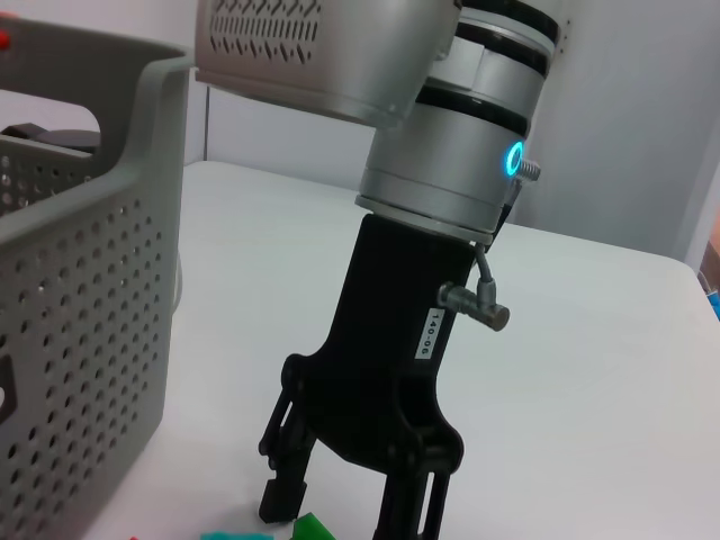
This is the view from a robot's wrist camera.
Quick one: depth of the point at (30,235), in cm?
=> The point at (30,235) appears at a camera distance of 19.9 cm.
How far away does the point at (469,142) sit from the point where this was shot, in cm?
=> The camera is separated from the point at (469,142) by 23.5 cm.
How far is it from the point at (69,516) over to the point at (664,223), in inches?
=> The vector from the point at (69,516) to the point at (664,223) has a length of 30.1 in.
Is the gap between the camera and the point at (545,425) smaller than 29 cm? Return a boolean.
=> false
